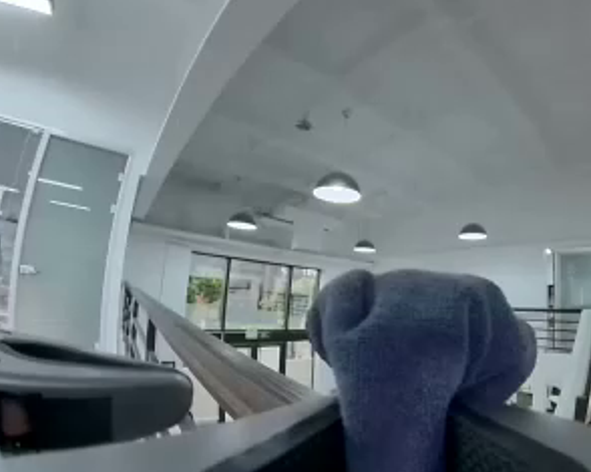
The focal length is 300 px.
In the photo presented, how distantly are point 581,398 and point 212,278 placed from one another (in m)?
7.65

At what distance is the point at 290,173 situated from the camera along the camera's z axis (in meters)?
6.46

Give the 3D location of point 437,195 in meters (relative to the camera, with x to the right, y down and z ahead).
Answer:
(3.214, -0.972, 6.429)

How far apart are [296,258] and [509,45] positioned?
22.054ft

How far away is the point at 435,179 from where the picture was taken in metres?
5.75

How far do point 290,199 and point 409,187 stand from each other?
110.57 inches

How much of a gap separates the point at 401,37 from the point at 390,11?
0.33 metres

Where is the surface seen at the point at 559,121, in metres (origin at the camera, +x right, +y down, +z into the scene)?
(3.560, -1.718, 3.037)

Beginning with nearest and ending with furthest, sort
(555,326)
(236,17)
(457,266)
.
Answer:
(236,17)
(555,326)
(457,266)

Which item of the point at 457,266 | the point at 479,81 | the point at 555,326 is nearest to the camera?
the point at 479,81

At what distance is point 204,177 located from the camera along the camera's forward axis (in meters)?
7.38

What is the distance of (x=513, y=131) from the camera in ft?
11.82

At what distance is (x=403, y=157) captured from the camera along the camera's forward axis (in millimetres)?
5140

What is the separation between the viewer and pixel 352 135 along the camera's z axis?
15.519 ft

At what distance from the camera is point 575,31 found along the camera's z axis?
1763 mm

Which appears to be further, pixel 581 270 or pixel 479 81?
pixel 581 270

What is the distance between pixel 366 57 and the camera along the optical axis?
3.08 m

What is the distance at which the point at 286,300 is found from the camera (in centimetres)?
828.5

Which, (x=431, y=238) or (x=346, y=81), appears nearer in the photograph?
(x=346, y=81)

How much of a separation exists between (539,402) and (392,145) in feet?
18.35

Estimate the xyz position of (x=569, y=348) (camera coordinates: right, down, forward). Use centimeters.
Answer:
(511.3, 223.4, 400.5)

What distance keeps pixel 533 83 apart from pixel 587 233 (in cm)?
340.9
